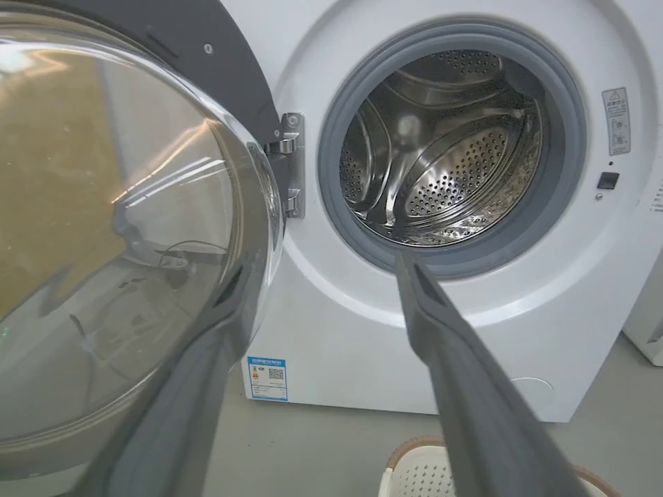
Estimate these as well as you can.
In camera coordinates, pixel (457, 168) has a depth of 787 millimetres.
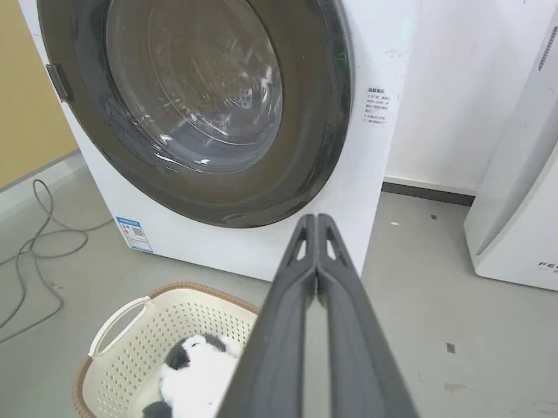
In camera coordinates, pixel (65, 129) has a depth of 1136 millimetres.
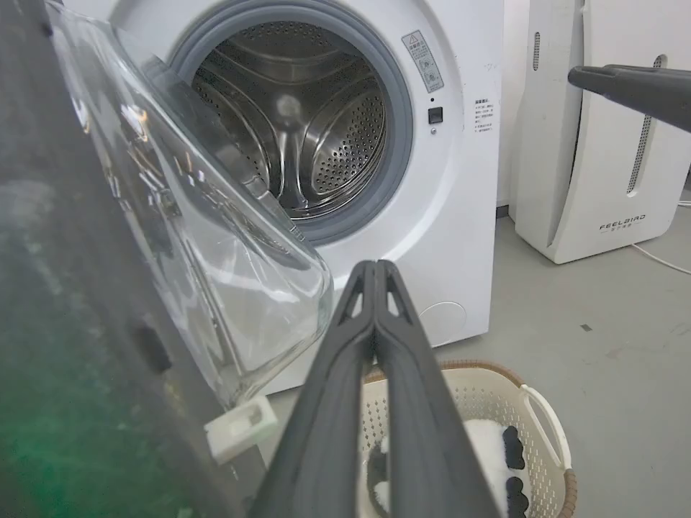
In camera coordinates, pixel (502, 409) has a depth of 477 millimetres.
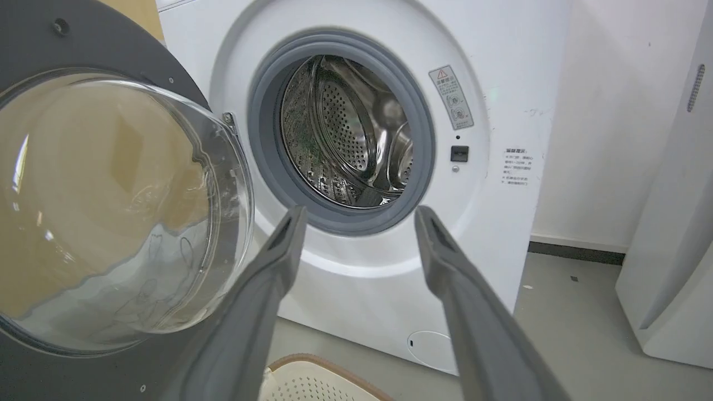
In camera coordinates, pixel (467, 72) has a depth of 319 millimetres.
